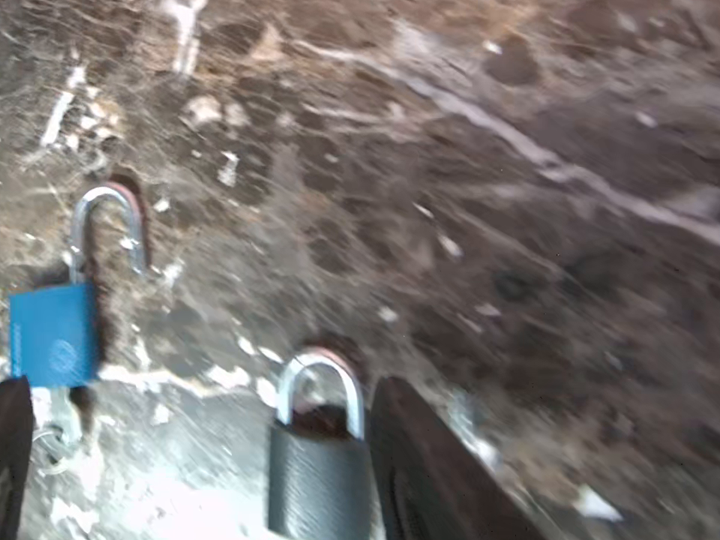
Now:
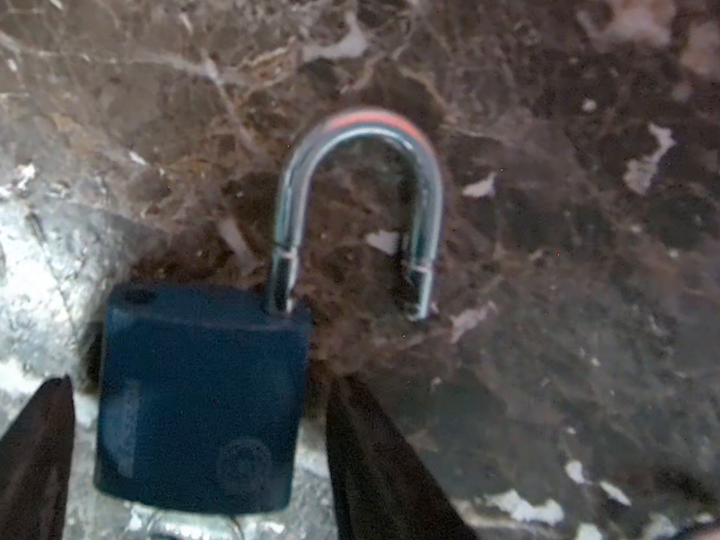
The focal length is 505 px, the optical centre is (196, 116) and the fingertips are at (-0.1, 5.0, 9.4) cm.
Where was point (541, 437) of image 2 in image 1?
[222, 329]
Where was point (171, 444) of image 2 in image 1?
[33, 353]
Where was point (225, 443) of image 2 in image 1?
[52, 345]
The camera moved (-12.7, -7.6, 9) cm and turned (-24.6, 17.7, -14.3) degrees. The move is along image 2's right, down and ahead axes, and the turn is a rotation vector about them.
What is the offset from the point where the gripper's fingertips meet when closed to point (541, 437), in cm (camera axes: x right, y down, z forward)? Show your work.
In image 1: (222, 329)
Lens distortion: small
Corrected for the turn = (222, 329) rotated by (24.6, -17.7, 14.3) degrees = (41, 85)
Parallax in x = 41 - 541 = -500 px
Pixels from centre = 41 - 196 = -155 px
Depth = (focal length · move right - pixels from centre · move ahead) / parallax = (505 · (-12.7) - (-155) · 9) / (-500) = (-6413.5 - (-1395)) / (-500) = -5018.5 / (-500) = 10.0 cm
Right of the camera ≈ 6.9 cm
Down from the camera ≈ 6.0 cm
Offset = (right, down, depth) - fingertips = (6.9, 6.0, 10.0) - (-0.1, 5.0, 9.4) = (7.0, 1.0, 0.6) cm
Between the fingers? no
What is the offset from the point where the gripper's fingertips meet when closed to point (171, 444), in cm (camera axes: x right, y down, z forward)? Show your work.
In image 1: (33, 353)
Lens distortion: small
Corrected for the turn = (33, 353) rotated by (24.6, -17.7, 14.3) degrees = (-174, 70)
Parallax in y = 70 - 444 = -374 px
Pixels from centre = 70 - 116 = -46 px
Depth = (focal length · move down - pixels from centre · move ahead) / parallax = (505 · (-7.6) - (-46) · 9) / (-374) = (-3838 - (-414)) / (-374) = -3424 / (-374) = 9.2 cm
Right of the camera ≈ -0.4 cm
Down from the camera ≈ 5.6 cm
Offset = (right, down, depth) - fingertips = (-0.4, 5.6, 9.2) - (-0.1, 5.0, 9.4) = (-0.3, 0.6, -0.2) cm
Between the fingers? yes
